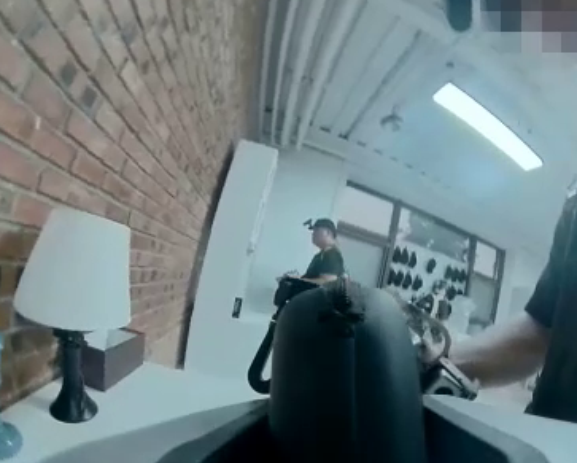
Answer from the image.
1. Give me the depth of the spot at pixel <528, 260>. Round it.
The depth is 10 ft.
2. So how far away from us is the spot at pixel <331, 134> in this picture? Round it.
I'd say 10 ft.
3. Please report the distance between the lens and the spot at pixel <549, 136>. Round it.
5 ft, roughly.
